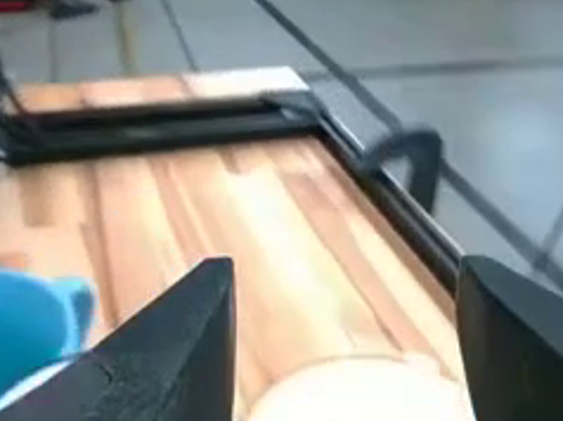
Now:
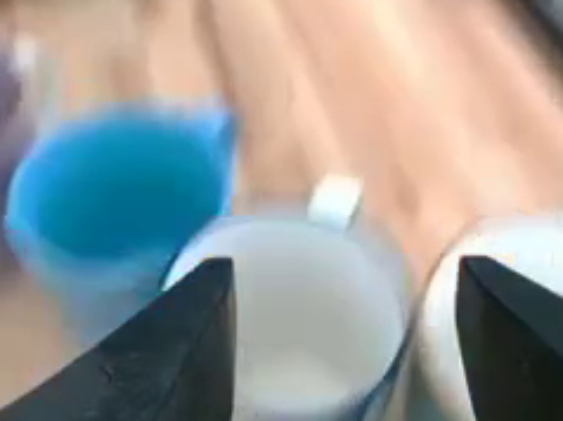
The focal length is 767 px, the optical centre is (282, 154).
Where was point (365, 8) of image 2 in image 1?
[248, 214]
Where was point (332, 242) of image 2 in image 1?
hidden
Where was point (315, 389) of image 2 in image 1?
out of view
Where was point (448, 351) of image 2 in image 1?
out of view
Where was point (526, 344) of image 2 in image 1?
on the gripper
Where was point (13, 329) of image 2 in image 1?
out of view
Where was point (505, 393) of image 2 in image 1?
on the gripper
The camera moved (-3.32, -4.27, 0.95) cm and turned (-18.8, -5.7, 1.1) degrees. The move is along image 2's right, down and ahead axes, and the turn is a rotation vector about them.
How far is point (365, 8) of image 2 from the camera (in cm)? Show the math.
Match in image 1: (248, 214)
Lens distortion: small
Corrected for the turn = (248, 214) rotated by (18.8, 5.7, -1.1) degrees = (324, -42)
Parallax in y = -42 - 8 = -50 px
Pixels from centre = -42 - 154 = -196 px
Depth = (focal length · move down - pixels from centre · move ahead) / parallax = (767 · (-4.27) - (-196) · 0.95) / (-50) = (-3275.09 - (-186.2)) / (-50) = -3088.89 / (-50) = 61.8 cm
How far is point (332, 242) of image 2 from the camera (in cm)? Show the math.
Match in image 1: hidden, so can't triangulate
Depth by eye ≈ 27.9 cm
